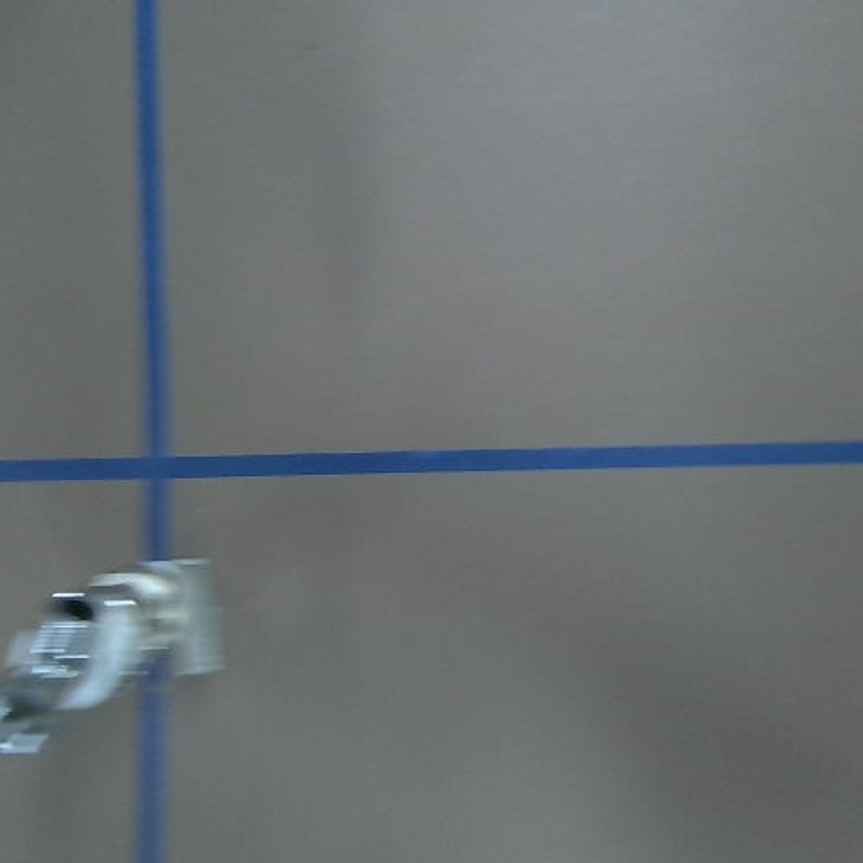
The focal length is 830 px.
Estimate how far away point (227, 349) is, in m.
0.383
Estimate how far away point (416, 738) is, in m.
0.390
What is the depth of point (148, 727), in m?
0.394
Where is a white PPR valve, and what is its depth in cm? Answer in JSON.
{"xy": [151, 610], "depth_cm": 34.8}
